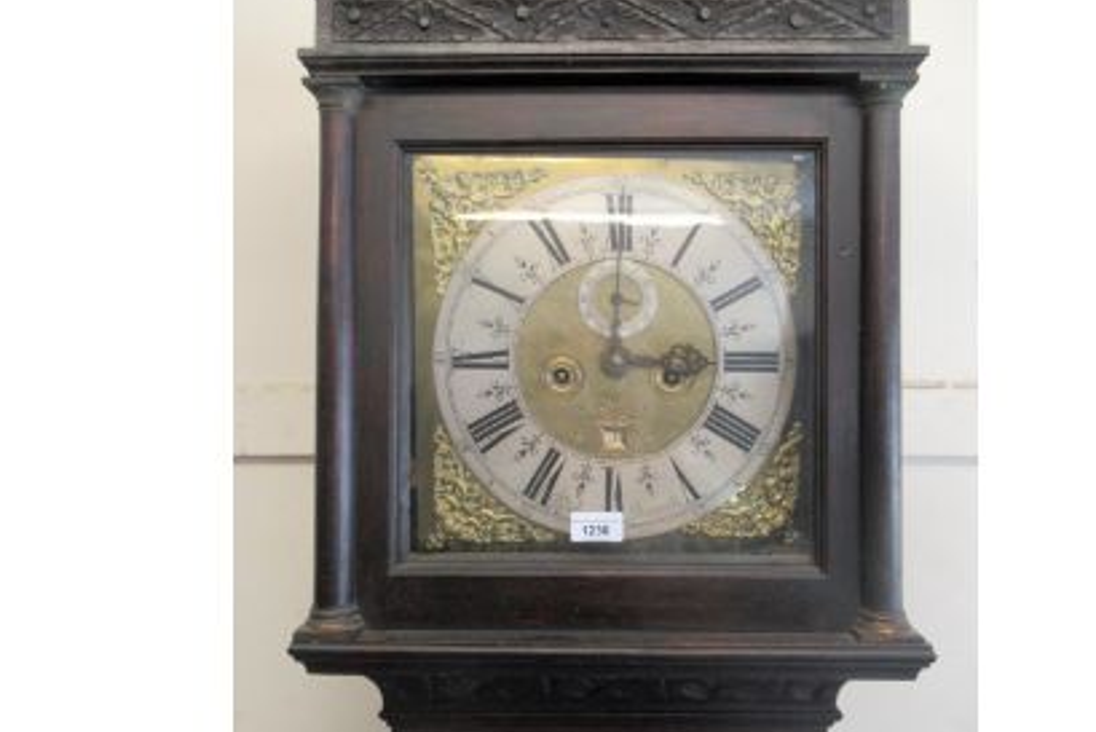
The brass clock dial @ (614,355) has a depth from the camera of 83cm.
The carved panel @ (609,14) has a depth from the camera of 81cm.
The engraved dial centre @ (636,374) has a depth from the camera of 83cm.
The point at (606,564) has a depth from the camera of 82cm.
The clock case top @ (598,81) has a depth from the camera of 82cm.
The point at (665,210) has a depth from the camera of 83cm.
